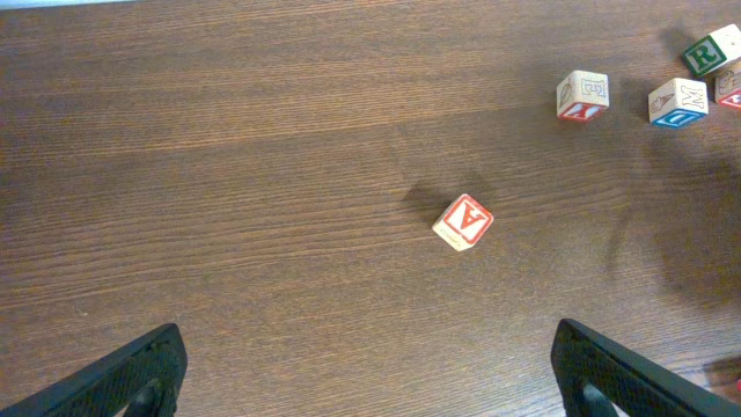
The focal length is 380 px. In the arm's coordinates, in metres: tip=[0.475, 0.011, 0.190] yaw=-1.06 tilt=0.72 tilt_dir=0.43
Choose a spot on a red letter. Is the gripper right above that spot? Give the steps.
Red letter: pixel (466, 222)
Going straight down, the gripper lands at: (350, 321)
Error right in the picture ≈ 0.084 m
Error up in the picture ≈ 0.071 m
Picture right, in the arm's axes = (cos(yaw), sin(yaw)) = (cos(-1.06), sin(-1.06)) = (0.489, -0.872)
Picture up, in the arm's axes = (-sin(yaw), cos(yaw)) = (0.872, 0.489)
Move = error right × picture right + error up × picture up = 0.084 × (0.489, -0.872) + 0.071 × (0.872, 0.489) = (0.103, -0.039) m
Goal = tip + move = (0.475, 0.011) + (0.103, -0.039) = (0.578, -0.028) m
Length of the move = √(0.103² + (-0.039)²) = 0.110 m
Lined up (within 0.02 m)? 0.110 ≥ 0.02, so no
